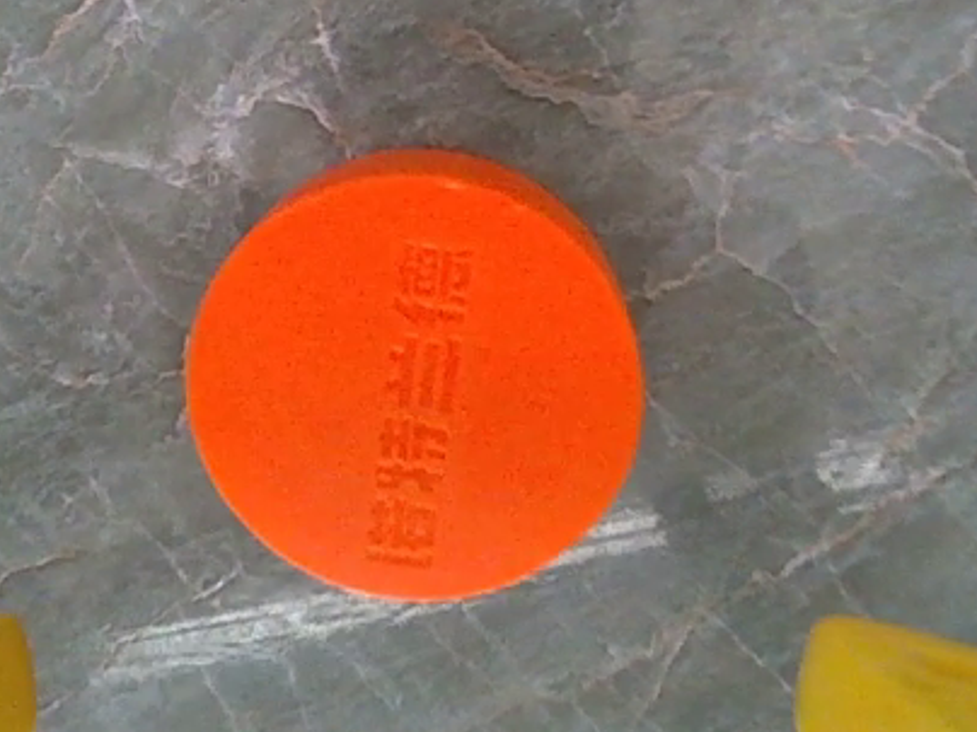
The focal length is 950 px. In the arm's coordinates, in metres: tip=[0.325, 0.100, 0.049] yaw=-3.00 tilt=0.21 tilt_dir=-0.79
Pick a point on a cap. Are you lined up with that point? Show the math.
Cap: pixel (414, 368)
Spot straight below the gripper: (434, 574)
Offset right in the picture ≈ -0.003 m
Offset up in the picture ≈ 0.025 m
Picture right, in the arm's axes = (cos(yaw), sin(yaw)) = (cos(-3.00), sin(-3.00)) = (-0.990, -0.141)
Picture up, in the arm's axes = (-sin(yaw), cos(yaw)) = (0.141, -0.990)
Move = offset right · picture right + offset up · picture up = -0.003 · (-0.990, -0.141) + 0.025 · (0.141, -0.990) = (0.006, -0.024) m
Goal = tip + move = (0.325, 0.100) + (0.006, -0.024) = (0.331, 0.076) m
Length of the move = √(0.006² + (-0.024)²) = 0.025 m
Lined up (within 0.02 m)? 0.025 ≥ 0.02, so no
